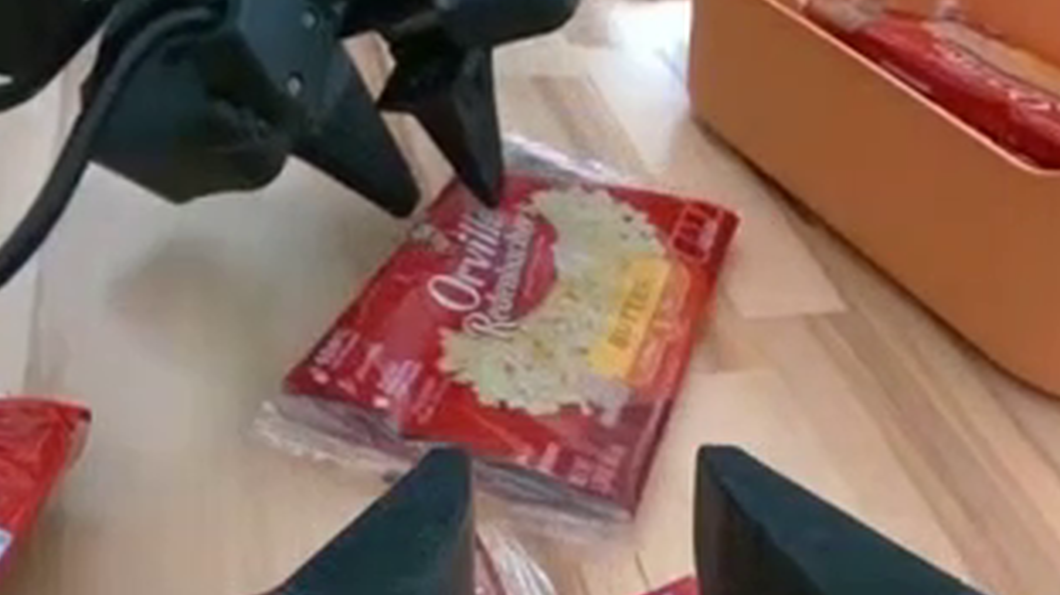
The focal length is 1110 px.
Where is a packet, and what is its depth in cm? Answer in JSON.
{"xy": [518, 311], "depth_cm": 34.7}
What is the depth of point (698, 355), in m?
0.361
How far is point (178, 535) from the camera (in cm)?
28.2
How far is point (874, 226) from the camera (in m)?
0.393
